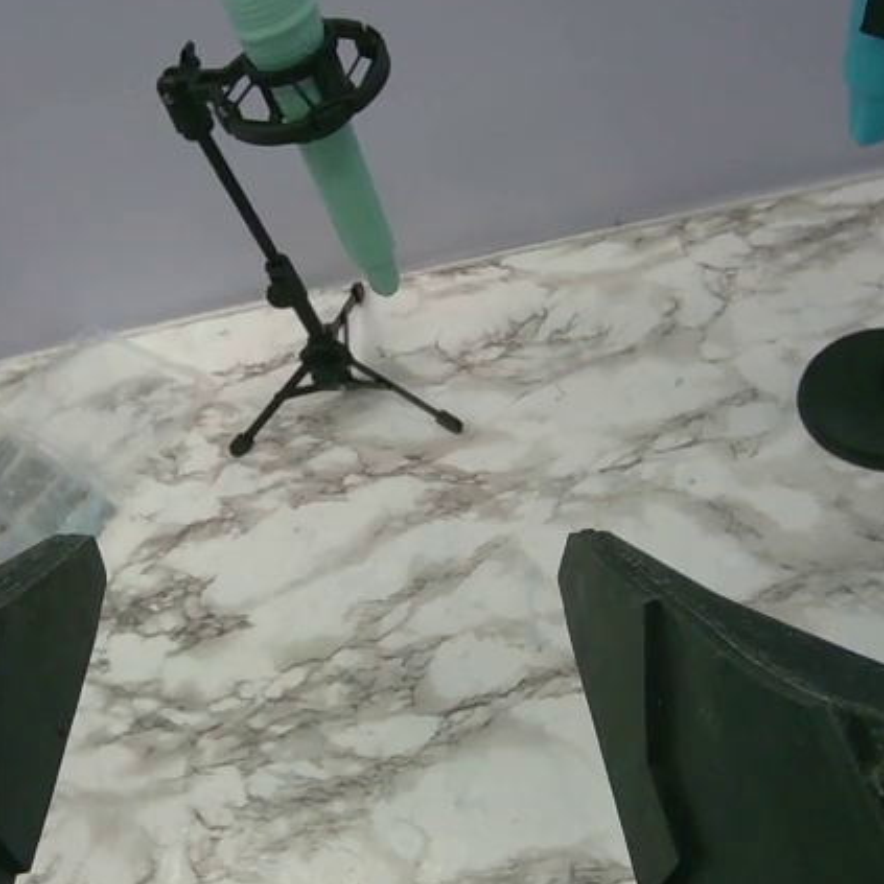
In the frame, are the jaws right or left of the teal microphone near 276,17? right
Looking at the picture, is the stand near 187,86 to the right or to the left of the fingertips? left
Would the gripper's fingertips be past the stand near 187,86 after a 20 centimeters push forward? no
